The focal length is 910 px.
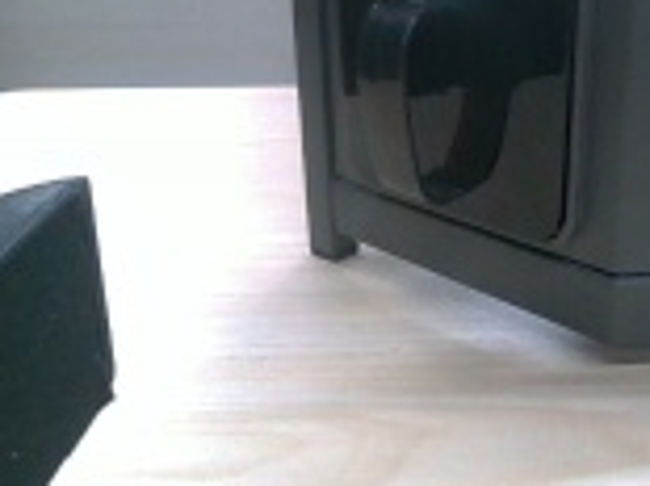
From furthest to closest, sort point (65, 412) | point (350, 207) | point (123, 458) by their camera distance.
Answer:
point (350, 207) > point (123, 458) > point (65, 412)

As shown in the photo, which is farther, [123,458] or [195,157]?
[195,157]

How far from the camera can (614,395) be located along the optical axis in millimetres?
281

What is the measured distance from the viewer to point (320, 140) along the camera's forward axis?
36.1 cm

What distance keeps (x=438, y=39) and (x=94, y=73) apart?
1484 mm

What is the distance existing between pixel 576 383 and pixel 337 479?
8.5 centimetres

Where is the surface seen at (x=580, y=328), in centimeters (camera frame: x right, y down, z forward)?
(8.4, 2.8, 29.5)

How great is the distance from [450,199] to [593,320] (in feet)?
0.201

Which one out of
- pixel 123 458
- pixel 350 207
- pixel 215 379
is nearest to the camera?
pixel 123 458

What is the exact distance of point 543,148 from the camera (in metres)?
0.280

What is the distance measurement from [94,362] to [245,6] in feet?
5.223

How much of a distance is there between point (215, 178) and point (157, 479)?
243mm

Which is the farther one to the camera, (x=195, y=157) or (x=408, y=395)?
(x=195, y=157)

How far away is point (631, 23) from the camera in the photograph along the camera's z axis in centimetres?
24.6

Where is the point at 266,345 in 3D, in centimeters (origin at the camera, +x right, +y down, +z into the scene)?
(-1.9, 3.5, 32.5)

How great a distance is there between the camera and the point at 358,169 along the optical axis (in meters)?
0.351

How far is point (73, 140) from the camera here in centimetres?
55.1

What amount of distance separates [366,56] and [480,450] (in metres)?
0.123

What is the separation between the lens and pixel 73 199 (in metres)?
0.093

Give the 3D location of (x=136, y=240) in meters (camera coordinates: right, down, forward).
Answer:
(-0.081, -0.002, 0.415)

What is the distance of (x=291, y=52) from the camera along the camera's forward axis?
1.660 meters

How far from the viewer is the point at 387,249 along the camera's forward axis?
13.98 inches
